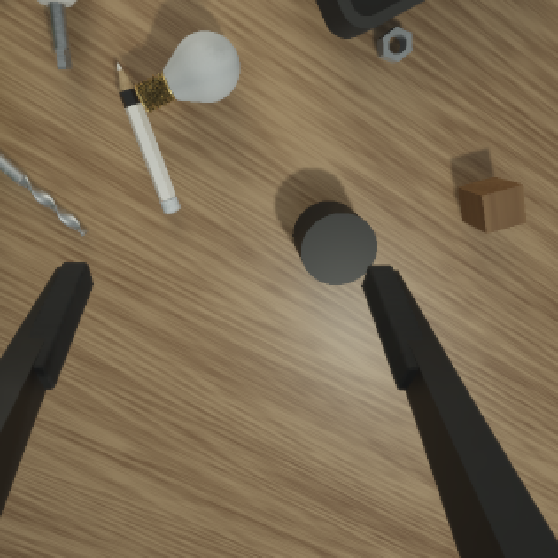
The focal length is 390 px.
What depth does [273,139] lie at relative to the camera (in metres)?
0.220

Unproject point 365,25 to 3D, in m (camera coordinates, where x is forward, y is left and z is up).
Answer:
(0.173, -0.042, 0.125)

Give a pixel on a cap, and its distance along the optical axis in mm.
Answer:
(333,243), 225 mm

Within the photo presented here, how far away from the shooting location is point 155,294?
0.254 meters

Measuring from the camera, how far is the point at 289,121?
217 mm

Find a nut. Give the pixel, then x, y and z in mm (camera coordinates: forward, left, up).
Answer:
(403, 39), at (202, -68, 135)

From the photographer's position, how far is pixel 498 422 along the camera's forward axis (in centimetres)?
34.0

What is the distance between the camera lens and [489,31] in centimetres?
21.1

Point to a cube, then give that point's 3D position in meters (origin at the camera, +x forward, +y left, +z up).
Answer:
[493,204], at (0.233, -0.121, 0.046)

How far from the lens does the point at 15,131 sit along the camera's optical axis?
19.6cm

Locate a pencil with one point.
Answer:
(147, 144)

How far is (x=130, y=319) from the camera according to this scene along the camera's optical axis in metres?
0.260

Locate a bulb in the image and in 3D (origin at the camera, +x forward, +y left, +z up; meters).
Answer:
(193, 73), at (0.168, 0.042, 0.100)

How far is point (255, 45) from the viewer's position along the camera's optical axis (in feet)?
0.641
